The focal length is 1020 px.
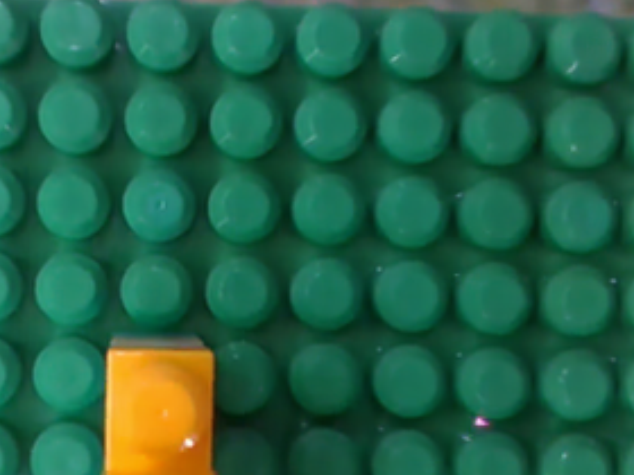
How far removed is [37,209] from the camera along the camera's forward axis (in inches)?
14.48

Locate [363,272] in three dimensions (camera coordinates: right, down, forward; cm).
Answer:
(1.7, 1.3, 39.2)

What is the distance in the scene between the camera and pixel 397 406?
1.265 feet

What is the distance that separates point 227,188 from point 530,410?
0.471 ft

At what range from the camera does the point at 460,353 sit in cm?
39.7

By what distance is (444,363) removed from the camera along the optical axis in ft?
1.302

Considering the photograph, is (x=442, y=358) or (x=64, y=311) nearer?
(x=64, y=311)

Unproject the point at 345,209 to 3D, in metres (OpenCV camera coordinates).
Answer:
(0.010, -0.010, 0.385)

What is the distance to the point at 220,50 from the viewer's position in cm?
37.9

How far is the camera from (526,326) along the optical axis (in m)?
0.404

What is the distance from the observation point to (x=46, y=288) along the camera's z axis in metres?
0.362

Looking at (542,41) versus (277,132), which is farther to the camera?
(542,41)

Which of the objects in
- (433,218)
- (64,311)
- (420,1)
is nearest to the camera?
(64,311)

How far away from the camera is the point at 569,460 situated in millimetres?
399

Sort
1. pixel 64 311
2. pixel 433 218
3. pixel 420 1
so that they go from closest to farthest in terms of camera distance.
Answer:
1. pixel 64 311
2. pixel 433 218
3. pixel 420 1

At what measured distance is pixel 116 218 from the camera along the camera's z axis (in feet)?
1.227

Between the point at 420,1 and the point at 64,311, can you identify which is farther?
the point at 420,1

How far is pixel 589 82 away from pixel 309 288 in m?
0.135

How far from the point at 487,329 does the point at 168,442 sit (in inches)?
6.38

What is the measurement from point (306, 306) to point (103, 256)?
7.8 centimetres

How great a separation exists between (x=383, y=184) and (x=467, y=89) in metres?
0.049

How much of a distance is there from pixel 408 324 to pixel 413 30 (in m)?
0.110

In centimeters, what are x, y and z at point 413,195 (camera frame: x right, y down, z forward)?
(3.5, -1.6, 39.1)
